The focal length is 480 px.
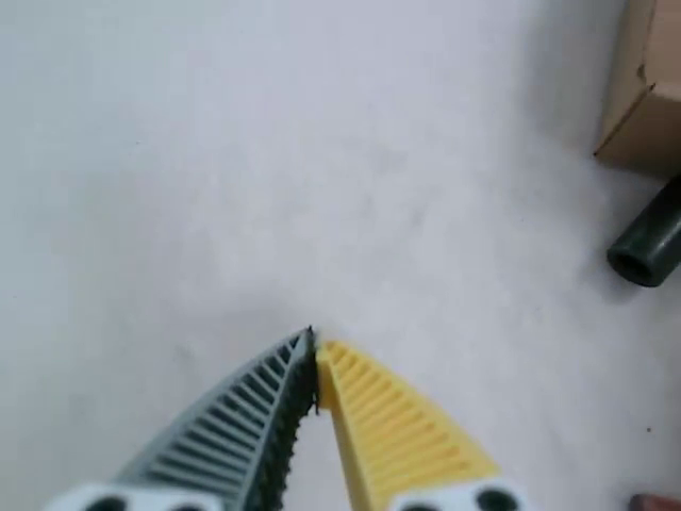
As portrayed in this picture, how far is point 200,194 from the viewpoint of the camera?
193 millimetres

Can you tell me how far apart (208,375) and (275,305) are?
1.31 inches

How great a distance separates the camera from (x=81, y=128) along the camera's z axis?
20.9cm

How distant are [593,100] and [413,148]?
7.3 cm

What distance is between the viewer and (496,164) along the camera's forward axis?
18.5 cm

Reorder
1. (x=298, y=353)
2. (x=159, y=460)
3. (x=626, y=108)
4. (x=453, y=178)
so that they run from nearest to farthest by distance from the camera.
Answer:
(x=159, y=460)
(x=298, y=353)
(x=626, y=108)
(x=453, y=178)

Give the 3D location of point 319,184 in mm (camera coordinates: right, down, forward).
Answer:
(-9, -28, 189)

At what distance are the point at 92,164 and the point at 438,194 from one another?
0.144 m

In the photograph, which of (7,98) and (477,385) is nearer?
(477,385)

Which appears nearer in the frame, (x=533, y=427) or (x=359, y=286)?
(x=533, y=427)

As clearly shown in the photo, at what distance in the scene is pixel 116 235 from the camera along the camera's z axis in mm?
190

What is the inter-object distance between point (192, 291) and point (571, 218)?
14.2 cm

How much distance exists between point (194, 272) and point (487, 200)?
114 mm

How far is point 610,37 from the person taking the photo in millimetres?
200

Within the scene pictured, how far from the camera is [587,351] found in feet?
0.522

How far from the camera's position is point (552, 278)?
0.553 ft

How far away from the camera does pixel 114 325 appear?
0.177m

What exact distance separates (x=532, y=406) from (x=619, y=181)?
89mm

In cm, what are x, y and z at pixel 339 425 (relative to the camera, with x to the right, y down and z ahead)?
(0.0, 3.6, 10.3)

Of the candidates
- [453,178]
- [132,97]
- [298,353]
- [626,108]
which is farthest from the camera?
[132,97]

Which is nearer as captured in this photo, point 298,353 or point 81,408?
point 298,353

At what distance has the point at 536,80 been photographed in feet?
0.643

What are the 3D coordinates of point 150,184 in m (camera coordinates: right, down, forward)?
(-0.078, -0.029, 0.196)
